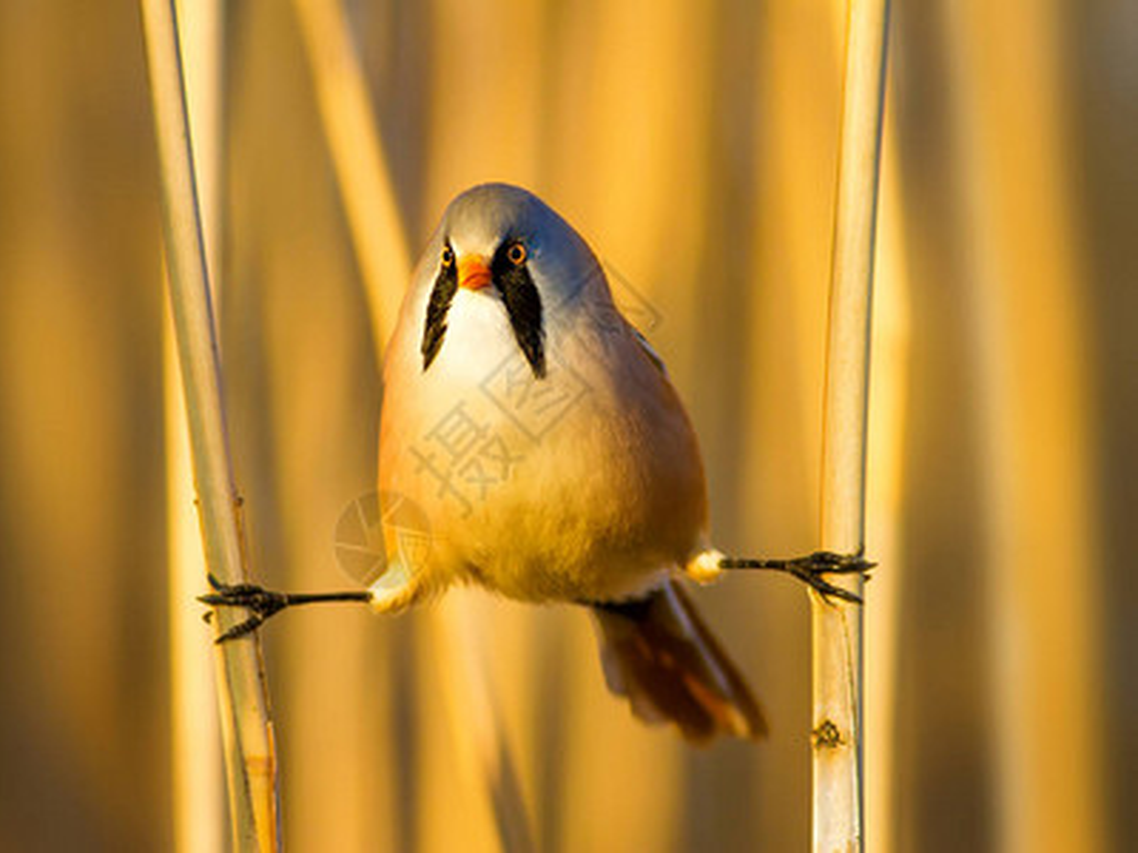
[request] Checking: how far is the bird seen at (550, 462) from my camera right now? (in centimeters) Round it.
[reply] 36
